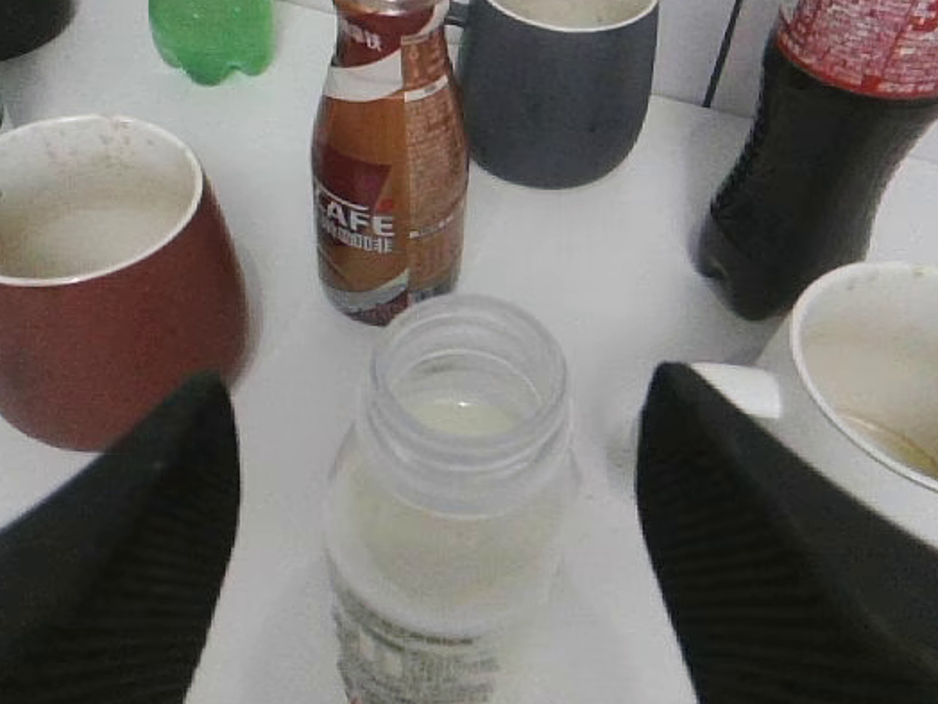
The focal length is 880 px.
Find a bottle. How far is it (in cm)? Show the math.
Pixel: (387, 154)
Edge pixels: (323, 98), (457, 98)
Apparent size = 457 − 323 = 134 px
Actual size ≈ 4.4 cm
Distance from the camera = focal length × actual size ÷ apparent size = 880 × 4.4 ÷ 134 = 28.9 cm
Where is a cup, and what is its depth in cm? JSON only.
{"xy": [77, 235], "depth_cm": 31.0}
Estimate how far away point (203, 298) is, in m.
0.274
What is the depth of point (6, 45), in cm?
45.0
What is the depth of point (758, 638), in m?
0.088
